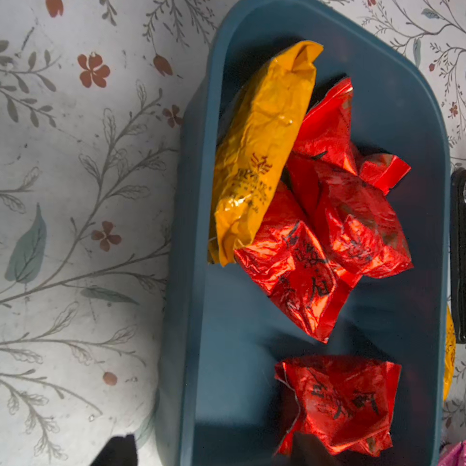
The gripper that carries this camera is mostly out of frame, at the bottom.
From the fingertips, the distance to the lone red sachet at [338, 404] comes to 121 mm.
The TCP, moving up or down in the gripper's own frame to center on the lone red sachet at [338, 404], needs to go 63 mm down.
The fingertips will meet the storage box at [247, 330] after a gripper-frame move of 24 mm right, 37 mm down and 103 mm forward.
